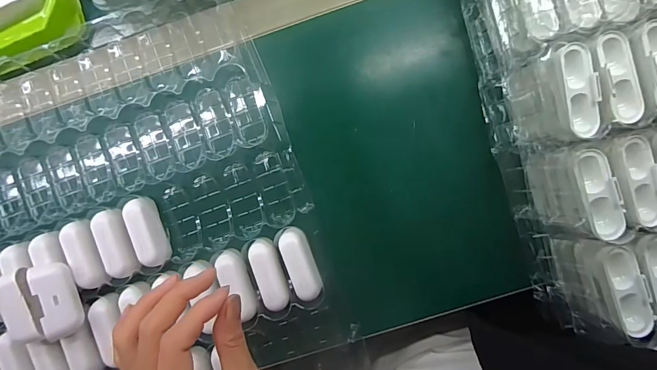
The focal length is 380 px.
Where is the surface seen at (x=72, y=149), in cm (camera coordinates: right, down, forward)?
(-24.8, -3.5, 36.1)

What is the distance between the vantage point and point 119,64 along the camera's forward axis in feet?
1.178

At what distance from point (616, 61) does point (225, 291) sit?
0.320m

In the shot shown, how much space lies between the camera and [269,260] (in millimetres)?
336

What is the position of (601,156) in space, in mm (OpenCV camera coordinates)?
(194, -20, 281)

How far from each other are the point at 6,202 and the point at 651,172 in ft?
1.820

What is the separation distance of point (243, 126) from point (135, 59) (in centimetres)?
12.3

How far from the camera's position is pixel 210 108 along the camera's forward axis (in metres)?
0.358

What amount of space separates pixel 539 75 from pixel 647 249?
0.151m

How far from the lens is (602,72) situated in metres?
0.278

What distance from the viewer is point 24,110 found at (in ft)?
1.185

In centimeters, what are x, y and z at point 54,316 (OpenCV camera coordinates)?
(-23.2, 11.1, 31.6)

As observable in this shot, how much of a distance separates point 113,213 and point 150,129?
8.5cm

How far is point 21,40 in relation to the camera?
0.339m

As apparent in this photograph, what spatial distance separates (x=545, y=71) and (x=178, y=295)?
0.306 m

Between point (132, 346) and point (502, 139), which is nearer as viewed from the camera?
point (132, 346)

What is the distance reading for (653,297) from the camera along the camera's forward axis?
0.285 metres

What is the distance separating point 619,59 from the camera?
285 millimetres

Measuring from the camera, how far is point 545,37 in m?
0.295

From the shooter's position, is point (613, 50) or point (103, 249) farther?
point (103, 249)

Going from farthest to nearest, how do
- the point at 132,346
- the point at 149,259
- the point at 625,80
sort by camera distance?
the point at 149,259 → the point at 625,80 → the point at 132,346

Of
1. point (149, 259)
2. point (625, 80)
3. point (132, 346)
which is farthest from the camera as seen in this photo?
point (149, 259)
